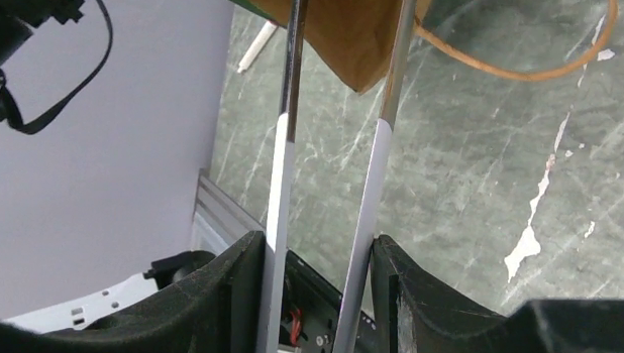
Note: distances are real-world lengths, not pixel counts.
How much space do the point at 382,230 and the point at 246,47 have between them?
33.9cm

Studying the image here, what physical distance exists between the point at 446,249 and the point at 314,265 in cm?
17.8

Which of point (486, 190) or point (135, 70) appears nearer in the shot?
point (486, 190)

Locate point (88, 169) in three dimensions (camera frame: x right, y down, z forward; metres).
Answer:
(-0.309, -0.009, 0.623)

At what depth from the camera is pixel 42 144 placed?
58.0 cm

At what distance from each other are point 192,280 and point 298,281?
1.272 feet

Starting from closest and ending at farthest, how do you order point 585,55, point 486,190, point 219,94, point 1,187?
point 585,55
point 486,190
point 1,187
point 219,94

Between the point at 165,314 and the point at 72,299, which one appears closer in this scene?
the point at 165,314

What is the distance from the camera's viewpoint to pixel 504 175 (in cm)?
29.5

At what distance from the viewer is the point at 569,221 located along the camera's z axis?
25.9cm

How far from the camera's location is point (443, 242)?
336mm

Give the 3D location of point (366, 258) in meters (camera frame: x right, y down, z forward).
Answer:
(0.017, 0.026, 0.137)

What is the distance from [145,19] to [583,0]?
1.721 feet

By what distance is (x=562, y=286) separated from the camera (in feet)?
0.857

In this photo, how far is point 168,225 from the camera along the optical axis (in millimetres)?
720

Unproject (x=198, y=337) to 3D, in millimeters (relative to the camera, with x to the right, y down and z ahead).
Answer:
(-20, 28, 76)

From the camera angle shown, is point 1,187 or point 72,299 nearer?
point 1,187

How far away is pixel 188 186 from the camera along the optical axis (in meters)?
0.718

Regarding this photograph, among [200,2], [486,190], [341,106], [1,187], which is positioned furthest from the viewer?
[200,2]

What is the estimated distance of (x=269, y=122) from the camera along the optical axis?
1.818ft

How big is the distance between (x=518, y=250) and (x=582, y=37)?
0.139 m

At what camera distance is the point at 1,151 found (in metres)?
0.557

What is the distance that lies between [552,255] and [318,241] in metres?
0.250
